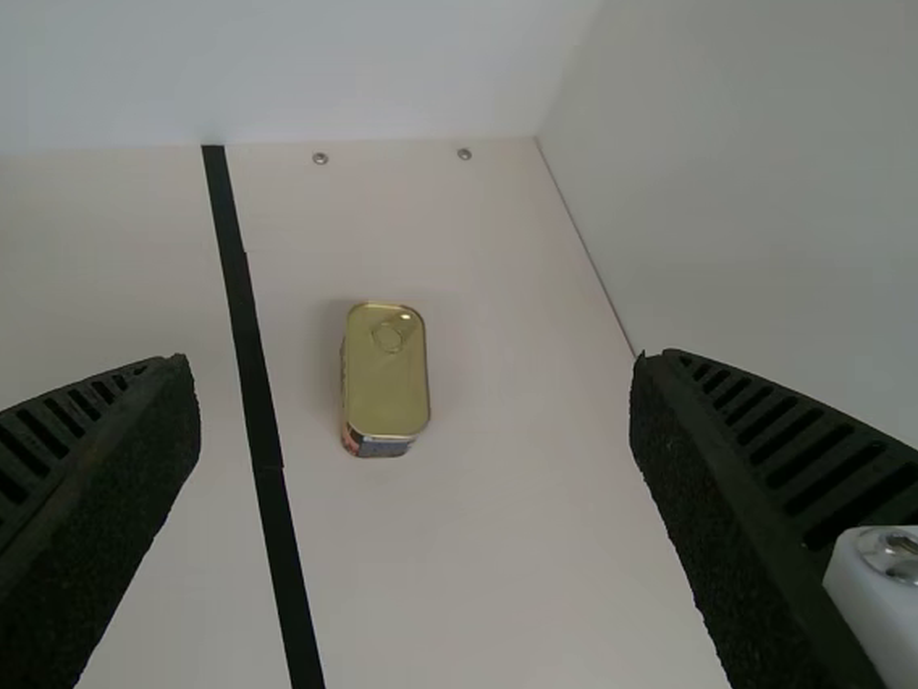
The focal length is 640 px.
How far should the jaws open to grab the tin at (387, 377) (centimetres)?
5.7 cm
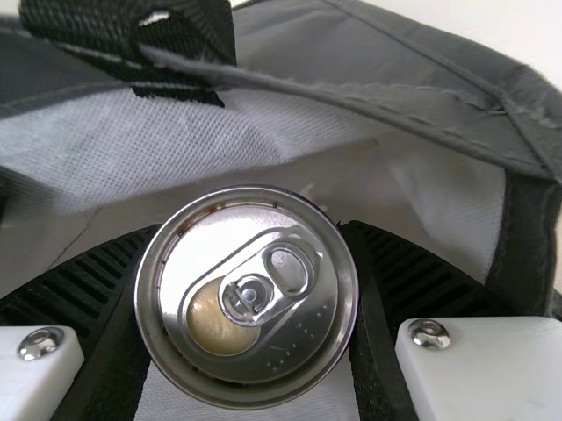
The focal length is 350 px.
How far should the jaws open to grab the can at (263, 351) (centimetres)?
5.3 cm
